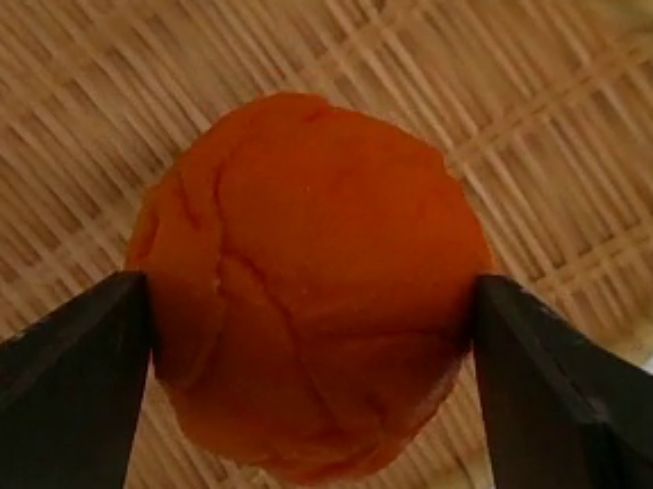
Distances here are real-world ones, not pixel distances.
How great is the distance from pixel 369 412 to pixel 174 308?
0.035 metres

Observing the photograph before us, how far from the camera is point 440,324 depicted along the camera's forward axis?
0.141 metres

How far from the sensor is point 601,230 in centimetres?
21.3

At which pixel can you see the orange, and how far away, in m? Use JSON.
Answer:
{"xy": [310, 287], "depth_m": 0.134}

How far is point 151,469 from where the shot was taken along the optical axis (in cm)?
24.2

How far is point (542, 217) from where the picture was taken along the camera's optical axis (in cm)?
21.6

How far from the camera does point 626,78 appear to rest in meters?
0.200

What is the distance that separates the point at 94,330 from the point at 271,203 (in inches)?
1.31

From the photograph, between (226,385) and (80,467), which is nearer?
(80,467)

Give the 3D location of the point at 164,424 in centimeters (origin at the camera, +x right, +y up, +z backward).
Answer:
(-4.3, -4.8, -23.9)

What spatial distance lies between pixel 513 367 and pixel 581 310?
0.106m

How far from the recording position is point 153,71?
21.5 cm

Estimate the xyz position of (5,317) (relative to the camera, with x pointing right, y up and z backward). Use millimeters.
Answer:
(-82, -19, -230)

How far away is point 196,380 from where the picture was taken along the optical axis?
5.63 inches

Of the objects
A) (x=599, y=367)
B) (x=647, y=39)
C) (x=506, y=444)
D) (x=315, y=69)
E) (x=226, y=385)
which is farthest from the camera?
(x=315, y=69)

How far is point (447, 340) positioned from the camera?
0.466 ft

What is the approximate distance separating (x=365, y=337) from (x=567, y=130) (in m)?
0.098

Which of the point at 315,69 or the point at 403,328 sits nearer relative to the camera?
the point at 403,328
